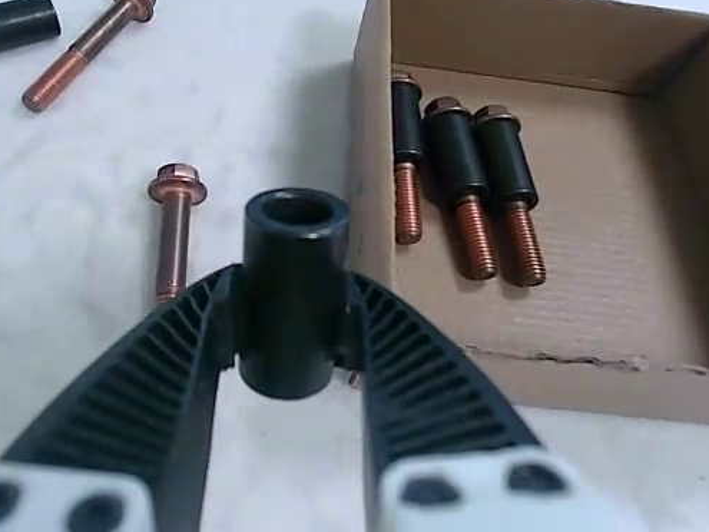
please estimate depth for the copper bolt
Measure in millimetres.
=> Roughly 242 mm.
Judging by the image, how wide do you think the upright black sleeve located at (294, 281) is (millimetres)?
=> Roughly 21 mm.
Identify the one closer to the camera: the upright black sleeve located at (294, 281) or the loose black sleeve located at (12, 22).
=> The upright black sleeve.
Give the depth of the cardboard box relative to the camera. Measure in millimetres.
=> Roughly 287 mm.
